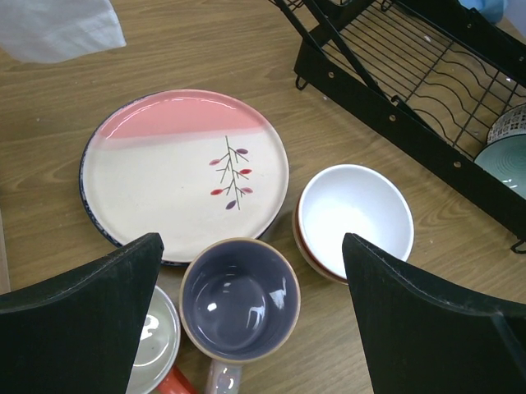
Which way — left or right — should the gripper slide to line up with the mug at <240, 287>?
left

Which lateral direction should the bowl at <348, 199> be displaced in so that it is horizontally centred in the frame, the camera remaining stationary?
left

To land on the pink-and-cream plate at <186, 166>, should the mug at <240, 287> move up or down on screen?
up

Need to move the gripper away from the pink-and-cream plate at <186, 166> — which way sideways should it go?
right

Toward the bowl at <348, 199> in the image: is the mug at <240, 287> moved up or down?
up

